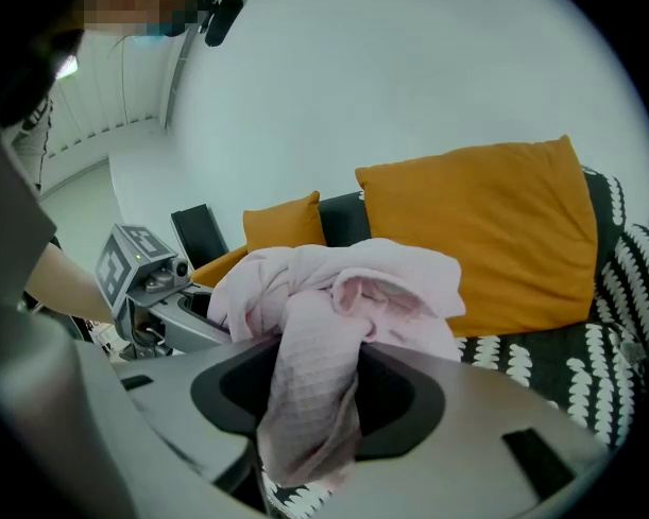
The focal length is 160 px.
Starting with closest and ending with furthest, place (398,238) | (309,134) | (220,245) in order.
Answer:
(398,238) < (309,134) < (220,245)

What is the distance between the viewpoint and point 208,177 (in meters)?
1.171

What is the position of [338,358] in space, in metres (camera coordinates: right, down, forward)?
(0.007, 0.046, 0.068)

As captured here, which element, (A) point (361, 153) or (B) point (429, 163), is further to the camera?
(A) point (361, 153)

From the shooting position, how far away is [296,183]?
672 mm

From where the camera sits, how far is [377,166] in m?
0.311

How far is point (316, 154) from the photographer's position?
0.553 meters

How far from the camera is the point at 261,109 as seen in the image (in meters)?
0.579

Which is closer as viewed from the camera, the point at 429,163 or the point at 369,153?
the point at 429,163

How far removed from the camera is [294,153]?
602mm

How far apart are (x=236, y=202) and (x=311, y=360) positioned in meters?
1.254

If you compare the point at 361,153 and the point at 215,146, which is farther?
the point at 215,146

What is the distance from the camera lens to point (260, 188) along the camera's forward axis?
82.6cm

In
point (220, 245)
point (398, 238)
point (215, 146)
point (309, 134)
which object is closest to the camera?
point (398, 238)

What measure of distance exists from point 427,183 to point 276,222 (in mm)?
437

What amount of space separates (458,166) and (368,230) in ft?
0.956

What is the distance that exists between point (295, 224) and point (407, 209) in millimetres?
302

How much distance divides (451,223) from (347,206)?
325mm

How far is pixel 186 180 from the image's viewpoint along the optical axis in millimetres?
1539

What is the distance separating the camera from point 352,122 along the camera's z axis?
42.3cm

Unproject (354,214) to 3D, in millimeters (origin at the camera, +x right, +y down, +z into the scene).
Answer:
(93, -138, 481)

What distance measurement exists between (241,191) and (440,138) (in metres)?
1.088

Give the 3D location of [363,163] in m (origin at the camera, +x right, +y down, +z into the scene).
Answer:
(0.133, -0.318, 0.477)
